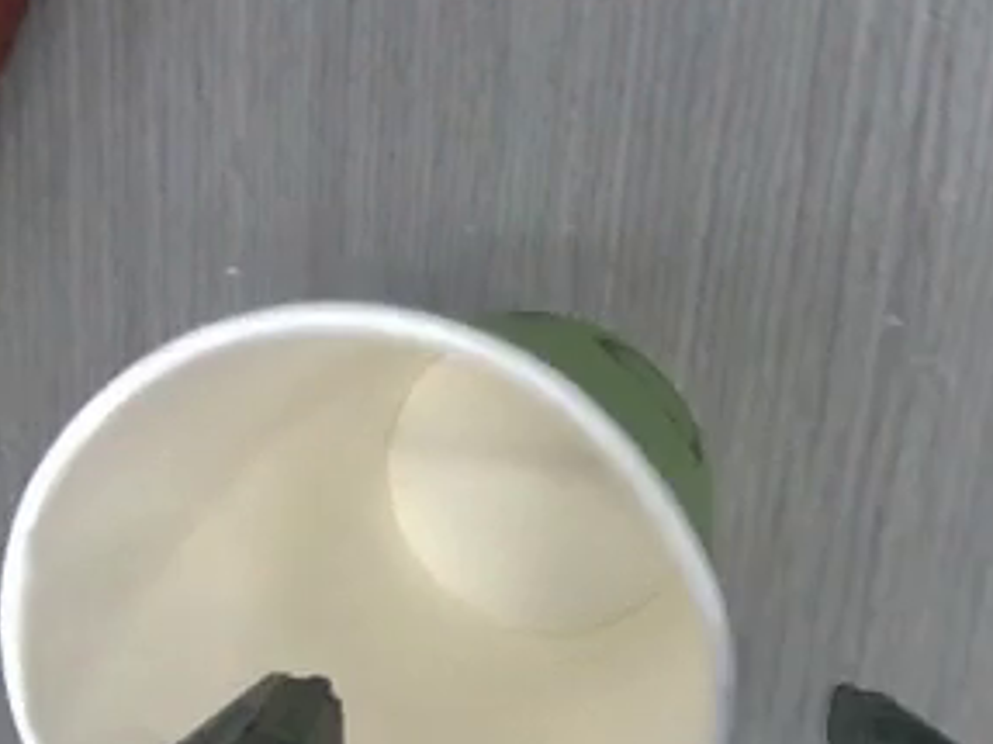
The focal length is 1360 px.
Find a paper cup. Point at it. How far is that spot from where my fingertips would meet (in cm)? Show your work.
Where the fingertips would meet: at (577, 707), depth ≈ 14.9 cm
Paper cup: at (423, 513), depth ≈ 26.1 cm
Ahead = object depth − fingertip depth = 26.1 − 14.9 = 11.2 cm
Right of the fingertips ≈ -3.2 cm
Down from the fingertips ≈ -2.3 cm
Total distance = √(ahead² + right² + down²) = √(11.2² + (-3.2)² + (-2.3)²) = 11.9 cm
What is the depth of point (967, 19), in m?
0.223
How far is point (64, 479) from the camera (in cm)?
15.3
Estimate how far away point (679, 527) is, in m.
0.149
